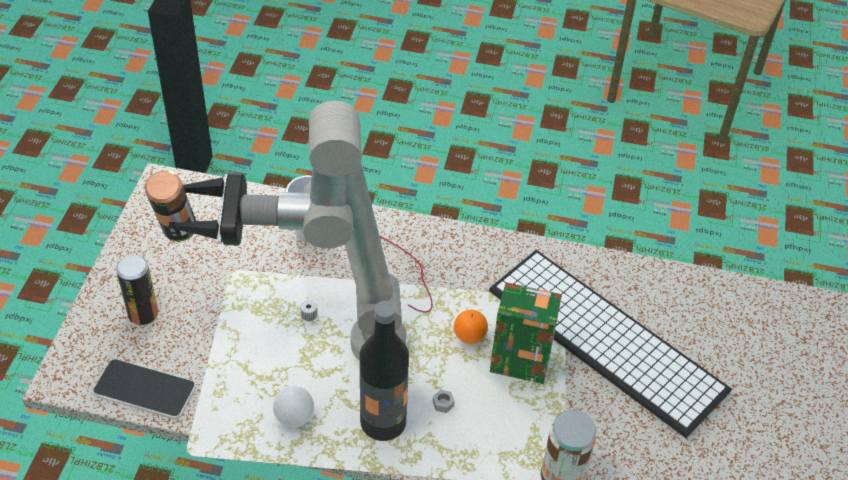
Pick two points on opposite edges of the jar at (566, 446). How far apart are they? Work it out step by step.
True size ~ 6.8 cm
Edge pixels: (547, 442), (592, 452)
Size in pixels = sqrt((592 - 547)**2 + (452 - 442)**2) = 46 px
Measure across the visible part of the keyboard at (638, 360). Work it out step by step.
True size ~ 42.9 cm
Edge pixels: (514, 268), (709, 413)
Size in pixels = sqrt((709 - 514)**2 + (413 - 268)**2) = 243 px
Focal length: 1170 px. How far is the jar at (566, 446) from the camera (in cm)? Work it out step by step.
Depth = focal length * true size / size in pixels = 1170 * 6.8 / 46 = 173.0 cm
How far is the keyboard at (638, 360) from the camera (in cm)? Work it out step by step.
Depth = focal length * true size / size in pixels = 1170 * 42.9 / 243 = 206.6 cm
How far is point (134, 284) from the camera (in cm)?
195.0
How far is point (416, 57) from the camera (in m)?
3.952
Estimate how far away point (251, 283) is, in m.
2.106
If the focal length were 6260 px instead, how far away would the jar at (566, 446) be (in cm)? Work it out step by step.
Depth = focal length * true size / size in pixels = 6260 * 6.8 / 46 = 925.4 cm
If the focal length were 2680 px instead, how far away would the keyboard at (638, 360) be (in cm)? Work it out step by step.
Depth = focal length * true size / size in pixels = 2680 * 42.9 / 243 = 473.1 cm
